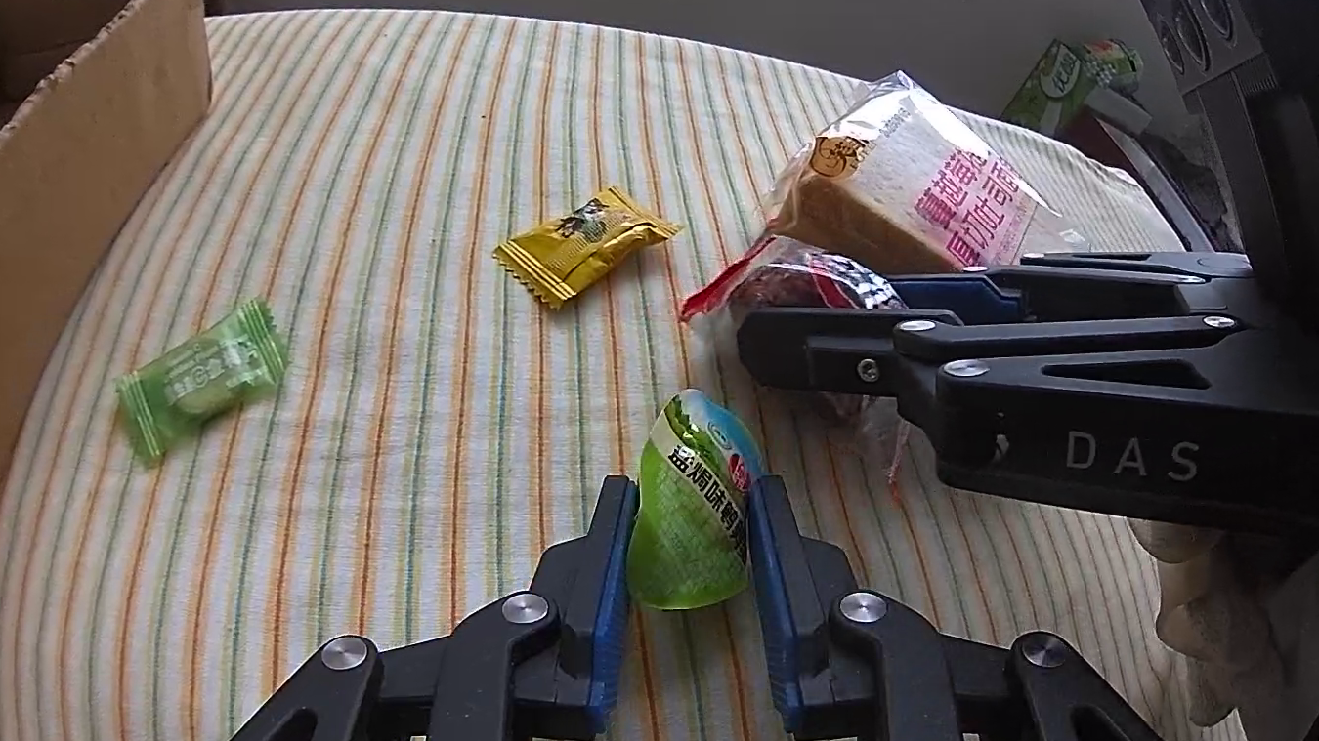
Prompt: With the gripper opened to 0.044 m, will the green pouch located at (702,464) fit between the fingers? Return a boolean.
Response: True

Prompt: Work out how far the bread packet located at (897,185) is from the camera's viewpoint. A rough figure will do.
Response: Estimated at 17 cm.

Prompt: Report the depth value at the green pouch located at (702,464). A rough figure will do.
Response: Roughly 11 cm.

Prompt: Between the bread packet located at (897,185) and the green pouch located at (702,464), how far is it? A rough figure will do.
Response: I get 11 cm.

